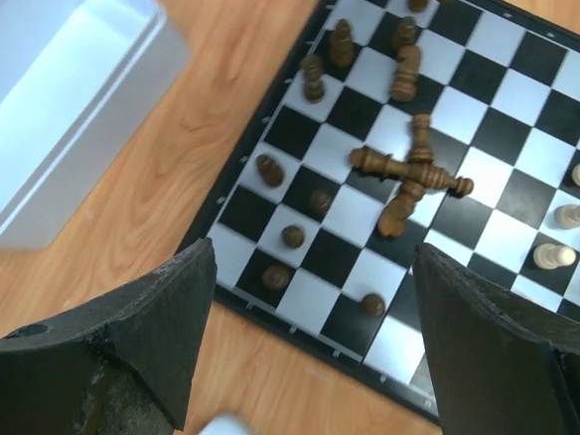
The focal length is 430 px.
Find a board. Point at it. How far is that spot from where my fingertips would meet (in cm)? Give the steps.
Where the fingertips would meet: at (314, 251), depth: about 14.9 cm
Board: at (516, 79), depth: about 29.6 cm
Forward = object depth - fingertip depth = 29.6 - 14.9 = 14.7 cm
Right of the fingertips: about 13.9 cm
Down from the fingertips: about -10.1 cm
Total distance = sqrt(forward^2 + right^2 + down^2) = sqrt(14.7^2 + 13.9^2 + (-10.1)^2) = 22.6 cm
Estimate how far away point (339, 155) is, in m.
0.292
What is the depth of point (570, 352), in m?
0.062
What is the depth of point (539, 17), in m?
0.303
